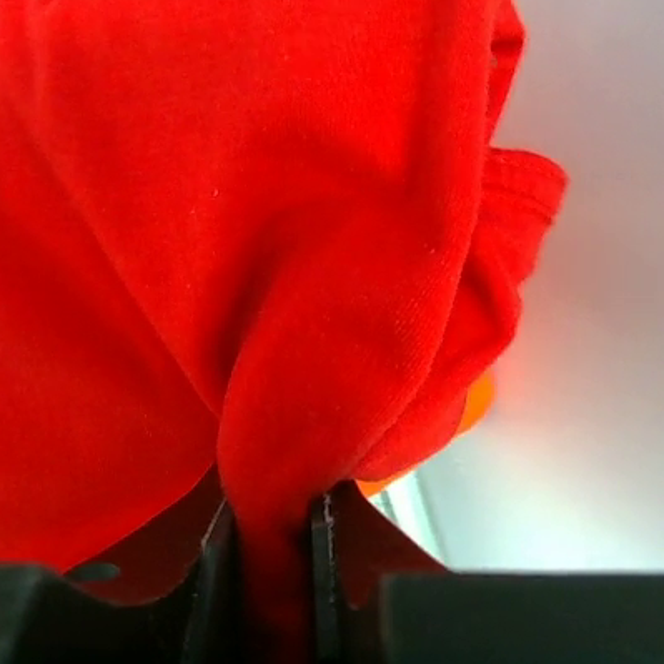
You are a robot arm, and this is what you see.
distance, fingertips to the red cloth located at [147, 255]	2 inches
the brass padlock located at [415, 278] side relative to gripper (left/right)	Brass padlock not found
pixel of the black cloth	Not visible
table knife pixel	Table knife not found
